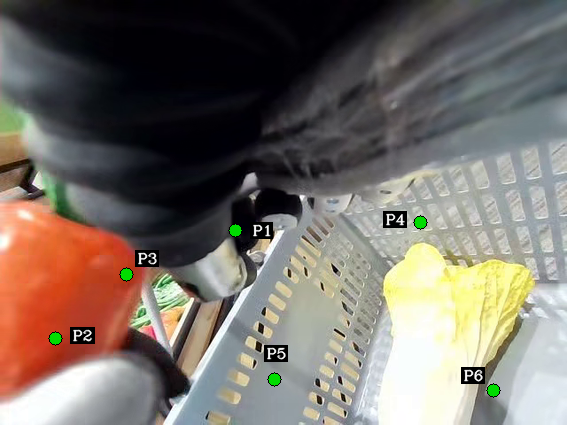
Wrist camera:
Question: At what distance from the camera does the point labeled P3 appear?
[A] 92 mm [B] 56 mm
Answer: [A]

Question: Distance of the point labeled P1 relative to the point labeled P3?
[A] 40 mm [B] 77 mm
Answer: [A]

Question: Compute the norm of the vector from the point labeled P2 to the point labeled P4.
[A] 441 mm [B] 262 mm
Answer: [B]

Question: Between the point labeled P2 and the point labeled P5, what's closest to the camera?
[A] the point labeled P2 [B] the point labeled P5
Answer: [A]

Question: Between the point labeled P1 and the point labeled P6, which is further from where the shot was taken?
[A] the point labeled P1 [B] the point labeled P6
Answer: [B]

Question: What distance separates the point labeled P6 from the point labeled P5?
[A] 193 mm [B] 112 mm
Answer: [A]

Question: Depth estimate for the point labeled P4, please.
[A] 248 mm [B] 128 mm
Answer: [A]

